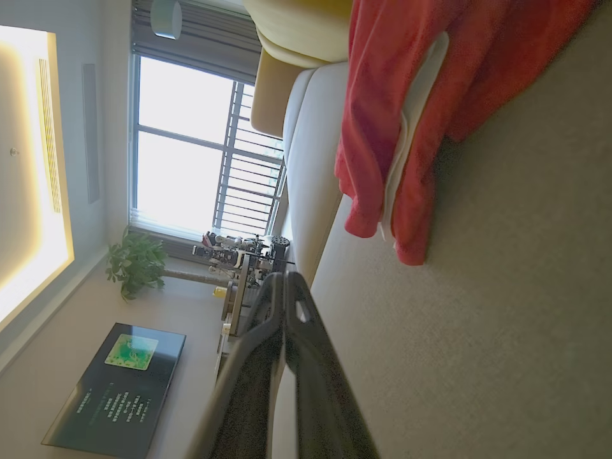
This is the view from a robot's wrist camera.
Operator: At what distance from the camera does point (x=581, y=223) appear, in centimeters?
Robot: Close to 14 centimeters.
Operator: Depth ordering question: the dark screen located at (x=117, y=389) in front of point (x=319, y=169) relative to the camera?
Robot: No
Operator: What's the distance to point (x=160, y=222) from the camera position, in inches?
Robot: Close to 174 inches.
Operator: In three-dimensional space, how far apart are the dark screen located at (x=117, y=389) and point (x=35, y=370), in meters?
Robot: Around 0.77 meters.
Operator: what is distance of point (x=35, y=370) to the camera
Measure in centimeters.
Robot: About 243 centimeters from the camera.
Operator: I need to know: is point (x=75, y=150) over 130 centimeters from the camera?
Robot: Yes
